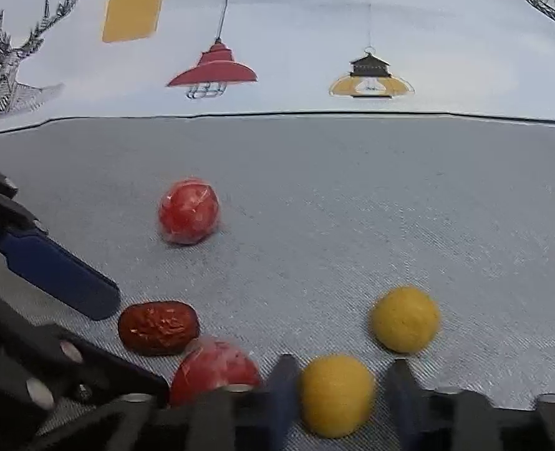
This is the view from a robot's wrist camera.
How far does the spot at pixel (141,197) sit from the spot at pixel (494,264) (cm)? A rough figure will do. -> 20 cm.
What's the spatial distance between the spot at pixel (30,167) and the spot at pixel (445,90) (cm)? A rough figure will do. -> 33 cm.
How far away from the viewer does the spot at pixel (141,197) sit (cm)? A rough figure will do. -> 27 cm.
